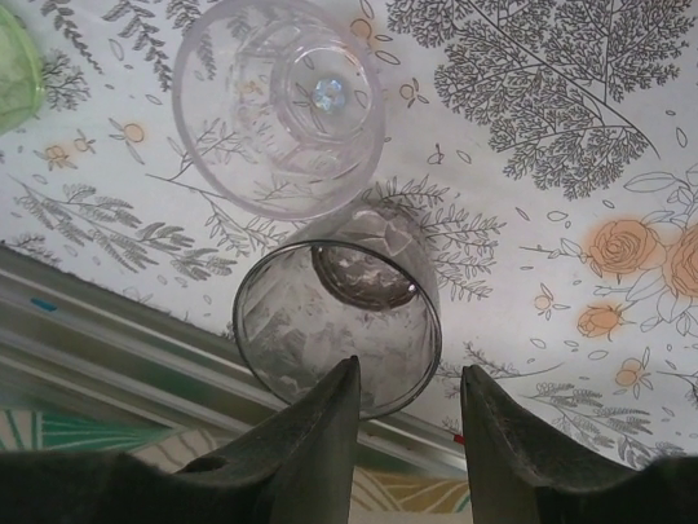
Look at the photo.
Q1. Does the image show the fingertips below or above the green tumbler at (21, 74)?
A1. Below

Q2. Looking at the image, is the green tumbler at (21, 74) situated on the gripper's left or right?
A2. left

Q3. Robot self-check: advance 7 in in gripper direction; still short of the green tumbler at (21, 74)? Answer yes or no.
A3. No

